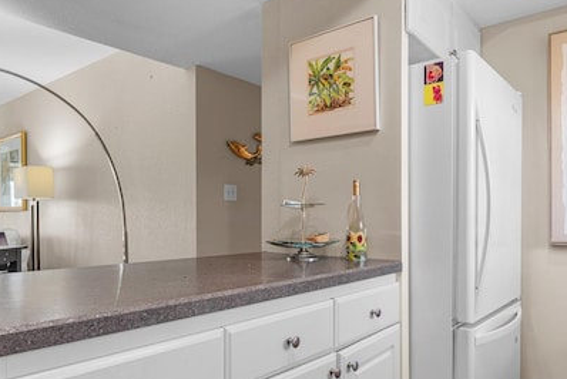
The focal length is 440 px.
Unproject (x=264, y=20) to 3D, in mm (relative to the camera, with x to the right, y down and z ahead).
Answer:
(-89, -847, 2301)

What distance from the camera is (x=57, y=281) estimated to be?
1256 mm

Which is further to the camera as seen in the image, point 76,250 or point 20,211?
point 20,211

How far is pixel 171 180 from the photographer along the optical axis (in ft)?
11.4

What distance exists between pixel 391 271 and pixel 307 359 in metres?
0.53

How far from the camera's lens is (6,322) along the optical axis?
762 millimetres

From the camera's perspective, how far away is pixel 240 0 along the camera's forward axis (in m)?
2.28

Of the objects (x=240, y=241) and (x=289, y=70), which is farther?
(x=240, y=241)

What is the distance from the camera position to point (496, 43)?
241 centimetres

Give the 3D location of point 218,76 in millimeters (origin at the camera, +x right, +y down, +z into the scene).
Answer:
(-481, -852, 3465)

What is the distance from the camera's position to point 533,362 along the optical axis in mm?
2165

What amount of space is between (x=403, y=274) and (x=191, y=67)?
2.33 metres

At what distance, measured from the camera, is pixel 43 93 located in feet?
16.3

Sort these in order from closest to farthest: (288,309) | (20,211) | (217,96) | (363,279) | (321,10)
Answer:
(288,309) → (363,279) → (321,10) → (217,96) → (20,211)

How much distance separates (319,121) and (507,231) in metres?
0.99

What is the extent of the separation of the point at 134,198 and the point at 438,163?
9.18ft

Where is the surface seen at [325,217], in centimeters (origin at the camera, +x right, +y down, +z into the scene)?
(19, 13, 195)

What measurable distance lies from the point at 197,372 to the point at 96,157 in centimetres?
360

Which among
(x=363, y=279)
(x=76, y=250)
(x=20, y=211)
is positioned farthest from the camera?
(x=20, y=211)

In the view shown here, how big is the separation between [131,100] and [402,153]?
2.81m

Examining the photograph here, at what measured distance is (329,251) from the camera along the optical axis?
1922 millimetres

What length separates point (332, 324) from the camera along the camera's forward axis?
1346mm

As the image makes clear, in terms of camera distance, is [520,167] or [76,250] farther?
[76,250]
